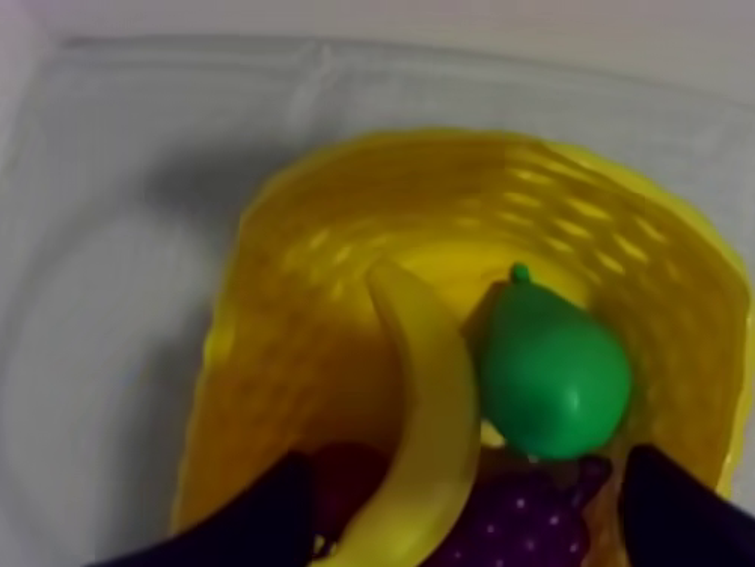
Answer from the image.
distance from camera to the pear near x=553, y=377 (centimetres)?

Around 21.6 centimetres.

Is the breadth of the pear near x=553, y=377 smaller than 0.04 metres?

No.

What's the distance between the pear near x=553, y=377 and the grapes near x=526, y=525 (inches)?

Around 2.3 inches.

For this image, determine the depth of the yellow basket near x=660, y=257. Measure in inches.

Around 7.7 inches.

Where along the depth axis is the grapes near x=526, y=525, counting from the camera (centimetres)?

Around 20.8 centimetres.

